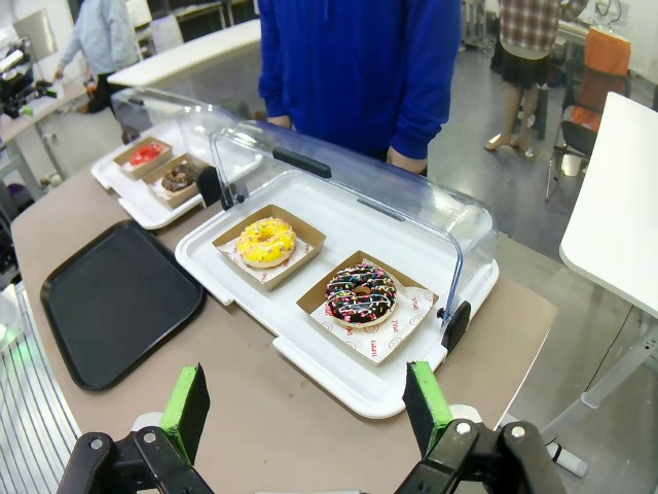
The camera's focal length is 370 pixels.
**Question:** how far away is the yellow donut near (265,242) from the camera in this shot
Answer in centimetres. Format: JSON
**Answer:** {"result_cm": 57.2}

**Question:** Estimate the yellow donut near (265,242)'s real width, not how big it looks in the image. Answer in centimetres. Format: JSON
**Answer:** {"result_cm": 9.1}

